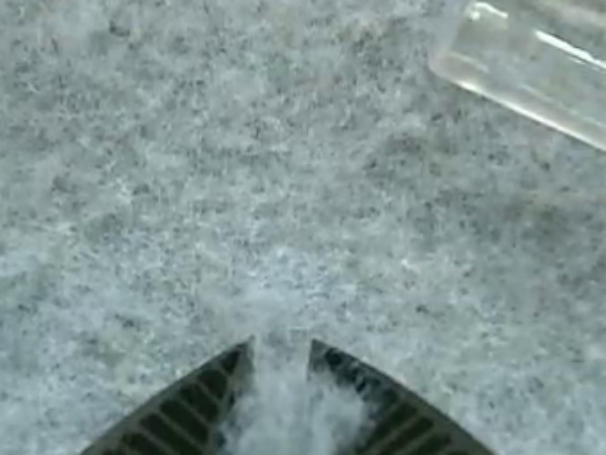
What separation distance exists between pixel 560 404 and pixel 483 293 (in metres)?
0.022

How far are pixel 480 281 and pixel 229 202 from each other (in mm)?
44

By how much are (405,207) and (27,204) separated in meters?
0.065

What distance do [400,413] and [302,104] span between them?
55mm

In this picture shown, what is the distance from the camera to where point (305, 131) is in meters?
0.138

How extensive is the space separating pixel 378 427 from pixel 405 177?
0.145 feet

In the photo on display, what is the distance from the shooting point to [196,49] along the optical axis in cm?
14.0

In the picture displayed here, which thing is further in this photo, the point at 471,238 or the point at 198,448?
the point at 471,238

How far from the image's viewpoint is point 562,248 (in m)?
0.134

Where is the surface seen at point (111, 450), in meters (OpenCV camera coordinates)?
(-0.025, 0.029, 0.106)

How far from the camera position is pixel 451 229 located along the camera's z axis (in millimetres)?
135

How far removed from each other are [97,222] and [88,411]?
0.032 m

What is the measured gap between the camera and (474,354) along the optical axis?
0.133 metres

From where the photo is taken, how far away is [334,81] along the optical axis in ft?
0.454

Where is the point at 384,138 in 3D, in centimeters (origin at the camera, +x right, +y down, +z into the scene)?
(1.4, -1.5, 13.7)

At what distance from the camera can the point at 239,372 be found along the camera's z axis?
125 millimetres

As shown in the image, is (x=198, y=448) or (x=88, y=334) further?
(x=88, y=334)

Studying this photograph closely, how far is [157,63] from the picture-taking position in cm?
14.0

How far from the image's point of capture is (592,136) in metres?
0.135

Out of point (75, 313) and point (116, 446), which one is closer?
point (116, 446)

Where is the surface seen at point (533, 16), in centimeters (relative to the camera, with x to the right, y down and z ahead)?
(3.9, -3.6, 13.7)
